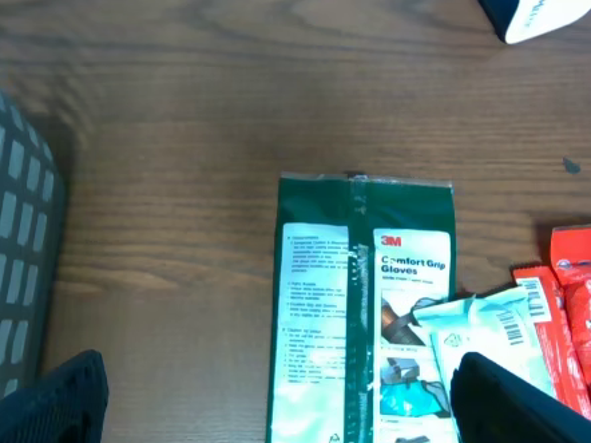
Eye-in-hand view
Input: Please say if the green packet seen at x=367, y=241 is on the left or right of the tool. Tell me briefly.
Output: Confirmed: right.
